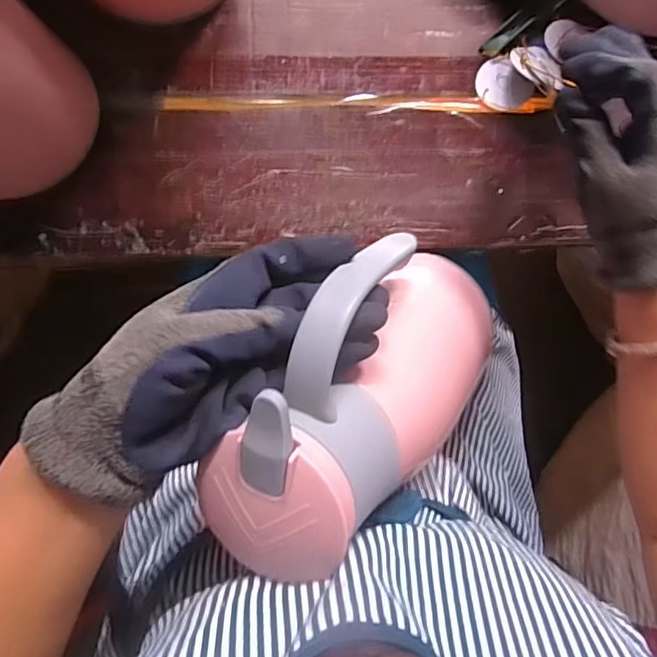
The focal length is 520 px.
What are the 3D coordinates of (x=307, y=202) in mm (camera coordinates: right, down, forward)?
(-17, -109, 435)

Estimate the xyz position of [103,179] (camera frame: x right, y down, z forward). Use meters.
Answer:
(-0.182, -0.124, 0.433)

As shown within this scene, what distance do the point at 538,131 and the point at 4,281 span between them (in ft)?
3.080

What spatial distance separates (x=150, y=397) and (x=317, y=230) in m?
0.229

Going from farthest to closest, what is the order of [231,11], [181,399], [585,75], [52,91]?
[231,11]
[52,91]
[585,75]
[181,399]

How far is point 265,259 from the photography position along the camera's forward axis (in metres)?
0.294

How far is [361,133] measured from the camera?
1.419ft

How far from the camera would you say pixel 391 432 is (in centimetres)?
30.5

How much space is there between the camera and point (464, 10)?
425mm

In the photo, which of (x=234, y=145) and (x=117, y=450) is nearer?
(x=117, y=450)

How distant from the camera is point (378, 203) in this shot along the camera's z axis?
0.434m

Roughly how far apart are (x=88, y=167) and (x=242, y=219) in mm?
129

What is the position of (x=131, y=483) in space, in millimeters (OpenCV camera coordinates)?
(-92, 71, 273)

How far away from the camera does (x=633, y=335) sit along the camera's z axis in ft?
1.138

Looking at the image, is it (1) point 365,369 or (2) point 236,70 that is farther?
(2) point 236,70

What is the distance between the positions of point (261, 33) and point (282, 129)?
87 mm

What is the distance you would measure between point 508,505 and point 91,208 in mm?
443

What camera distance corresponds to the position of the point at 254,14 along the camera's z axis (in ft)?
1.397

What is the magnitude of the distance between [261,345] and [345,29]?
0.317m

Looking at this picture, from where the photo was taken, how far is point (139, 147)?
1.418ft

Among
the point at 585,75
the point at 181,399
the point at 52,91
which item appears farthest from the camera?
the point at 52,91

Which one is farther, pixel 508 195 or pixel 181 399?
pixel 508 195

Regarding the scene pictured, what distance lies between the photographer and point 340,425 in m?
0.286
